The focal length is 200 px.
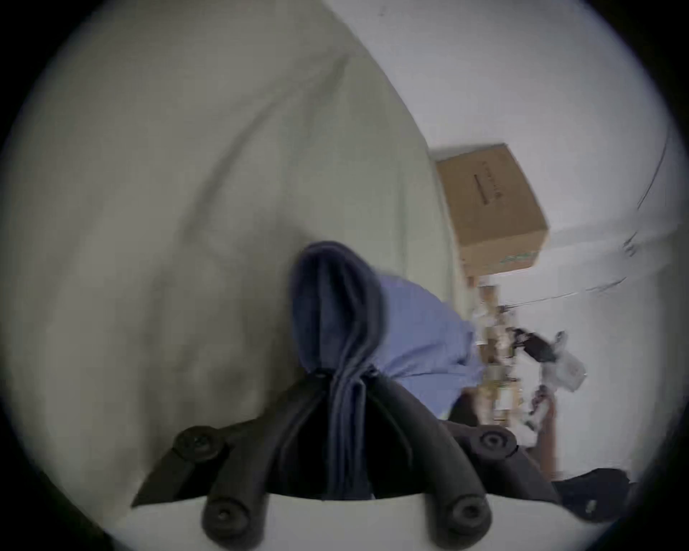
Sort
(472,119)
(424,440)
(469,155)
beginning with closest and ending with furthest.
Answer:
1. (424,440)
2. (472,119)
3. (469,155)

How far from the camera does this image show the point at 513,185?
2.442 ft

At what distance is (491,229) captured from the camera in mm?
788

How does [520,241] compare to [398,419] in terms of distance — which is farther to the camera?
[520,241]

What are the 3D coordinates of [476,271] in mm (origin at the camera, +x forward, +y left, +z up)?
(1122, -831, 32)

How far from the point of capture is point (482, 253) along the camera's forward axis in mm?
897

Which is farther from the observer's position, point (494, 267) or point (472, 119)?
point (494, 267)

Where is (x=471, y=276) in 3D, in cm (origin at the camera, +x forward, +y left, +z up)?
(120.1, -84.9, 0.3)

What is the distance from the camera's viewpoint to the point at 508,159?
778 millimetres

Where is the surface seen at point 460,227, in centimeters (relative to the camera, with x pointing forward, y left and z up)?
(88.8, -57.1, 24.3)

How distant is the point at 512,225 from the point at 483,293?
3.700 feet

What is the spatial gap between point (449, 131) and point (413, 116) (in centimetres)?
23.7

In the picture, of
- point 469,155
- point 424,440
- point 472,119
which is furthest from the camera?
point 469,155

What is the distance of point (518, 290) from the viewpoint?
2177 millimetres

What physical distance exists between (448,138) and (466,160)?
176 millimetres

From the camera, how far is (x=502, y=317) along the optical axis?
83.10 inches

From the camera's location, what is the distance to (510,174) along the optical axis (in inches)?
30.06

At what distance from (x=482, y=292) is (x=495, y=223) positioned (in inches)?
44.08

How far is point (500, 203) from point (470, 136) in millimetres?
436

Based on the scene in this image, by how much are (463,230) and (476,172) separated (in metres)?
0.384

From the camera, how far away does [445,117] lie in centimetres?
75.1

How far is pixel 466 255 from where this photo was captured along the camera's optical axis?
0.951 m
